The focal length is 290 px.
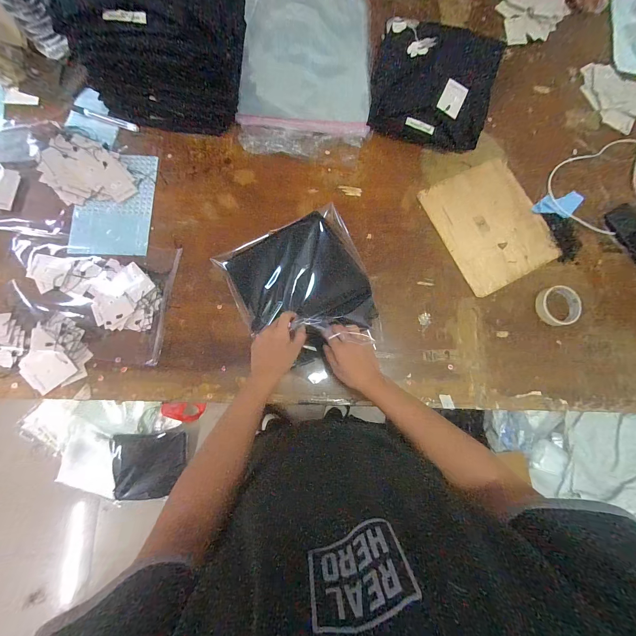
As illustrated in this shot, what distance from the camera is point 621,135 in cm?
73.9

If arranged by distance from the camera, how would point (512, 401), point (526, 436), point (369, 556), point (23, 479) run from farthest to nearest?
point (23, 479) → point (526, 436) → point (512, 401) → point (369, 556)

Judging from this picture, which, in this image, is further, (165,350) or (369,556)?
(165,350)

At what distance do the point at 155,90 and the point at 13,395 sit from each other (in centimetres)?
66.1

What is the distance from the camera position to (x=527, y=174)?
0.72m

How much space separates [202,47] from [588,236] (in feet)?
3.03

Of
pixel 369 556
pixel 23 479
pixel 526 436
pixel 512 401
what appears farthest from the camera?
pixel 23 479

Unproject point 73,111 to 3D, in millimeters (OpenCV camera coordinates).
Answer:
(-540, -454, 646)

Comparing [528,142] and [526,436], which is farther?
[526,436]

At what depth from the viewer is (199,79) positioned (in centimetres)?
59.1

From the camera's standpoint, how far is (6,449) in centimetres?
141.8

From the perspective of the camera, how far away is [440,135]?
26.95 inches

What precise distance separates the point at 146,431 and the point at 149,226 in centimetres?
89.8

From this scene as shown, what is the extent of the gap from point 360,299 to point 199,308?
1.092 ft

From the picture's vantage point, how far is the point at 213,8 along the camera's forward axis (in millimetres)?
525

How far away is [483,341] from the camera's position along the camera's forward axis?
2.124ft

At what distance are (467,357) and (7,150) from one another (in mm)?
1056

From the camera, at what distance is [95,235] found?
2.042 feet

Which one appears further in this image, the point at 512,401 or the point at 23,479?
the point at 23,479

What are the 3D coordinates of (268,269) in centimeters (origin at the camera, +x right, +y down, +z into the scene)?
(-10.4, -10.2, 61.6)

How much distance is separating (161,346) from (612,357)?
0.98 meters

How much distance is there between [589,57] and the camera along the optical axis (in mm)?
768

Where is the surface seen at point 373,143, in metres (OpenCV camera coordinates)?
(0.130, -0.411, 0.688)
